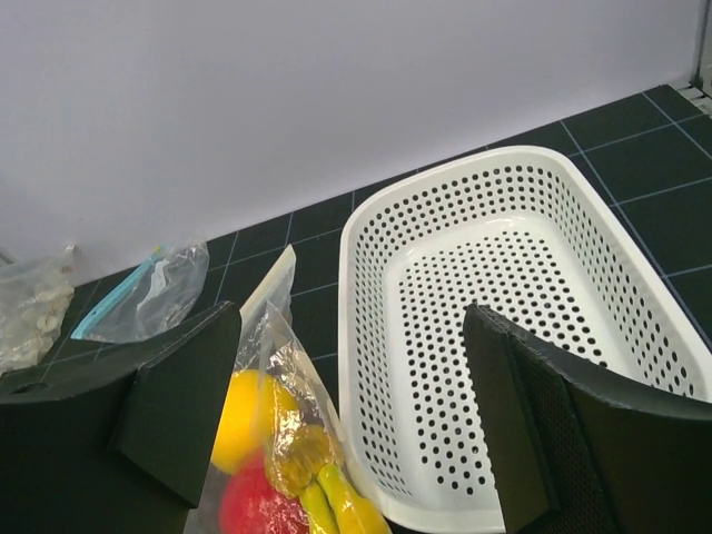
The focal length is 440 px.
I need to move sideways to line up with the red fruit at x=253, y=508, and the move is 2.5 inches to the left.
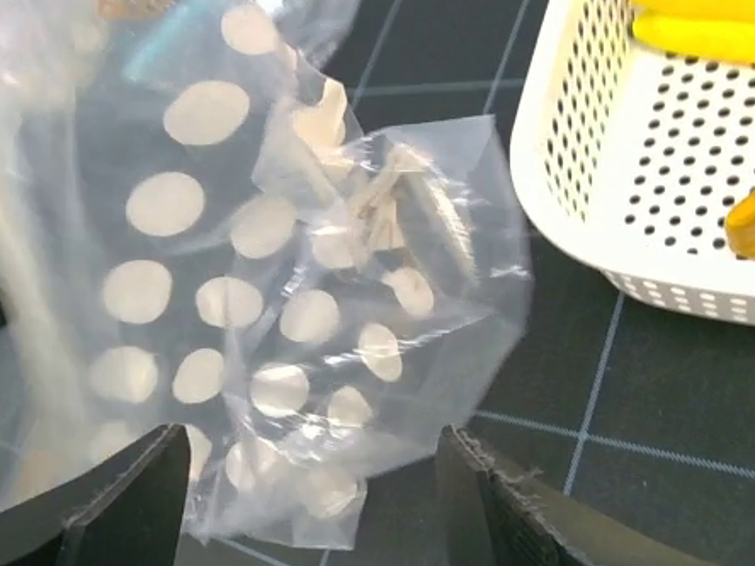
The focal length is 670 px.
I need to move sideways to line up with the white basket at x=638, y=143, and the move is 6.7 inches to the right.
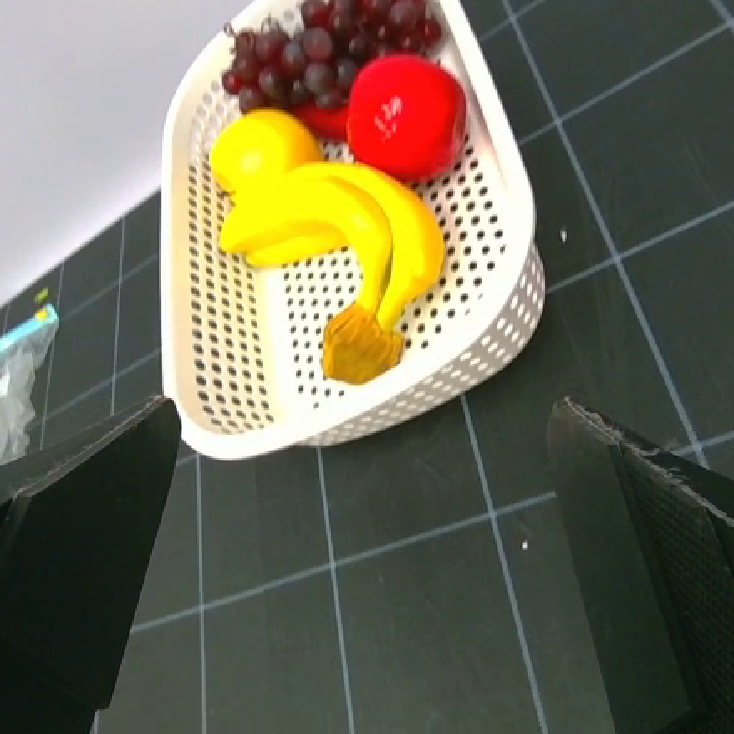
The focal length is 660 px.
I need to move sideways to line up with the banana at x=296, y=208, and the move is 1.8 inches to the left.
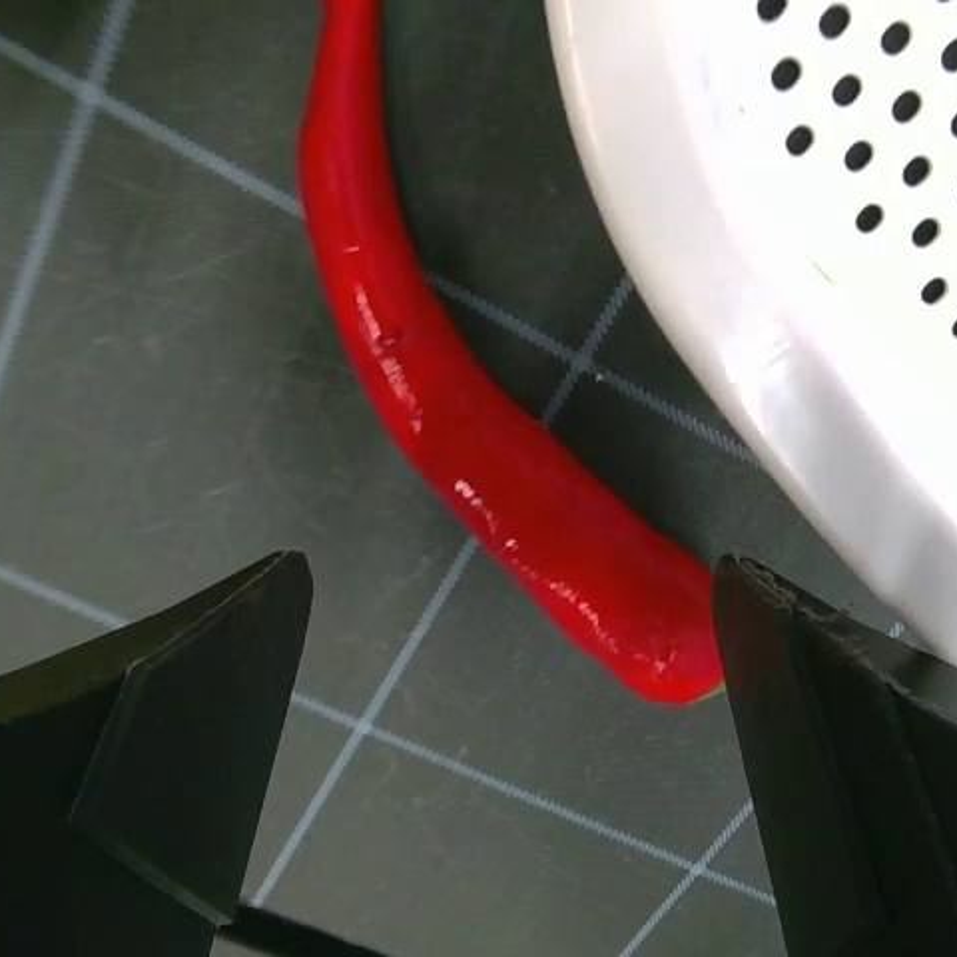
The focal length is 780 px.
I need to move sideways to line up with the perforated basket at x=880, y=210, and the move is 2.9 inches to the right.
